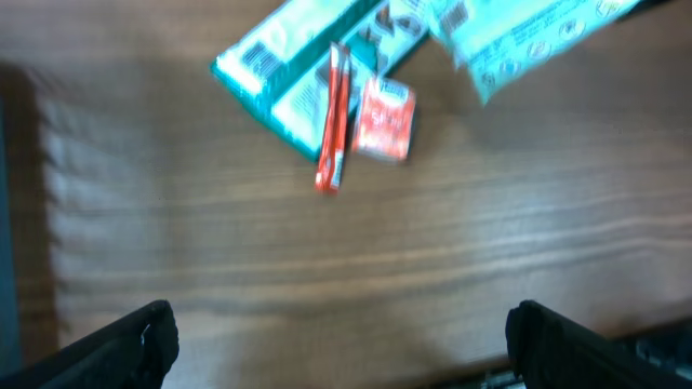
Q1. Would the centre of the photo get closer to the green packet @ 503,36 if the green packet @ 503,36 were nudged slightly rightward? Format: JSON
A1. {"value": "no"}

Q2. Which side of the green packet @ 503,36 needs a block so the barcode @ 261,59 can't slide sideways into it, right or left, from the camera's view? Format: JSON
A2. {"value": "left"}

